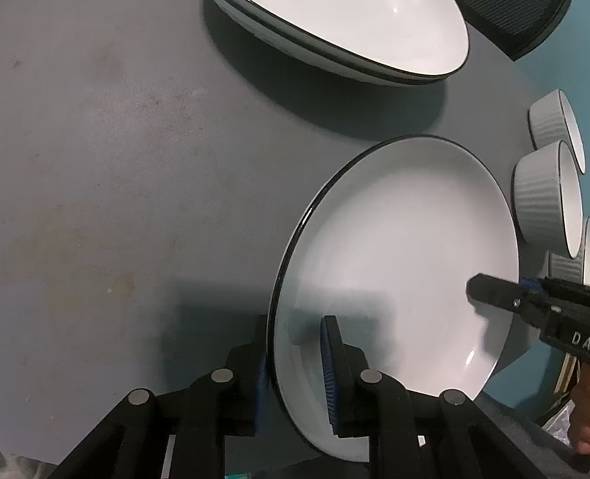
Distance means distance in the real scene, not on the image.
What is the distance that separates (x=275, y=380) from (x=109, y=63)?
159mm

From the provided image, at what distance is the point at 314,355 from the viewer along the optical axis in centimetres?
11.7

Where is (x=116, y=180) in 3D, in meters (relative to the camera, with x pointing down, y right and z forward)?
(-0.025, -0.073, 0.096)

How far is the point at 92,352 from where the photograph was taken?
0.297ft

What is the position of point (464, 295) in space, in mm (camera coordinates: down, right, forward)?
(35, 109, 153)

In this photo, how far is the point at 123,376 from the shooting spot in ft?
0.312

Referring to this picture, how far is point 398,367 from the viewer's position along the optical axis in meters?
0.137

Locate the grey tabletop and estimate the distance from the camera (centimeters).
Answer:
[94, 172], 9.2 centimeters

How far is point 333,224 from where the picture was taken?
0.372ft

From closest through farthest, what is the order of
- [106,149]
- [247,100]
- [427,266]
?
[106,149] < [247,100] < [427,266]

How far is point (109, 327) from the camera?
94 millimetres

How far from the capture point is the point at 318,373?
0.117 metres

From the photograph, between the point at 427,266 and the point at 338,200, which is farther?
the point at 427,266

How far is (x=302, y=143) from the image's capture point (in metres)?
0.123

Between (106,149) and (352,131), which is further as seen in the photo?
(352,131)

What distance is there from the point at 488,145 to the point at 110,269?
0.861 feet

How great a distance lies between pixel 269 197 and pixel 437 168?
81mm

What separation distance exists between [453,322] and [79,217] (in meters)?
0.208
